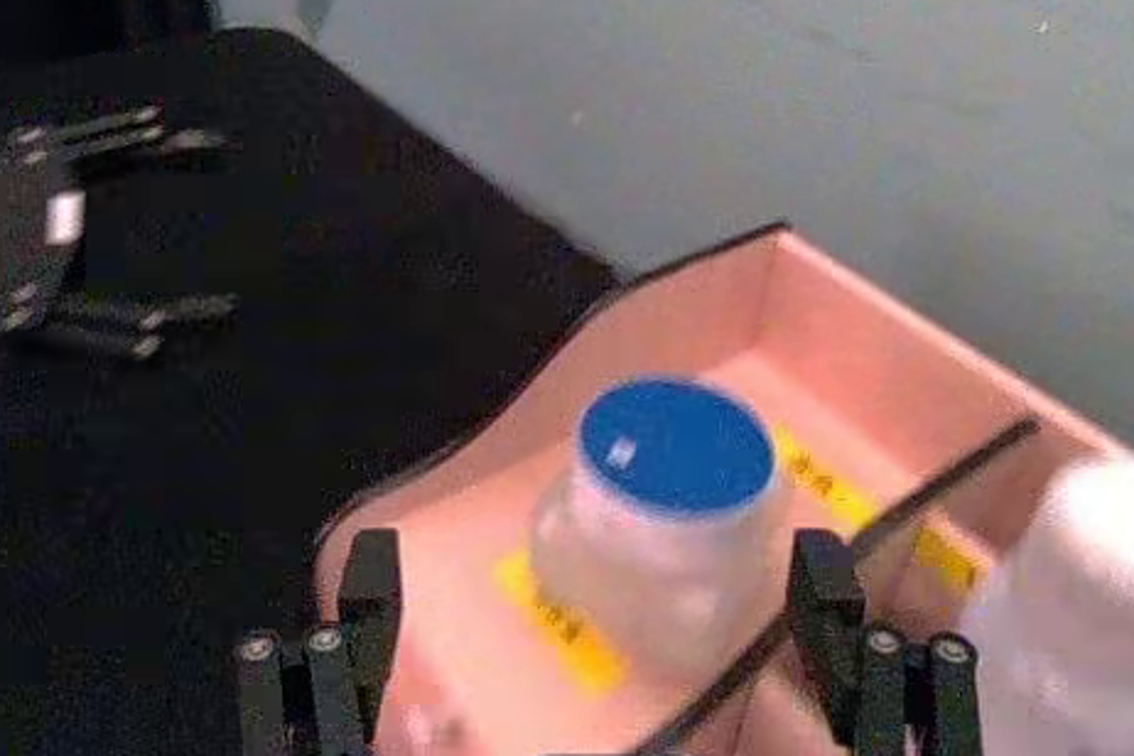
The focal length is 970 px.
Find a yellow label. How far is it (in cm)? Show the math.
Pixel: (592, 659)
Endpoints: (502, 563), (615, 685)
Apparent span = sqrt((615 - 502)^2 + (685 - 563)^2) = 166 px
Actual span: about 4.9 cm
Depth = focal length * actual span / apparent span = 970 * 4.9 / 166 = 28.6 cm
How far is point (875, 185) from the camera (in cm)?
40.6
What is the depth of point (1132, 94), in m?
0.311
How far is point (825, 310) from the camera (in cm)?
34.1
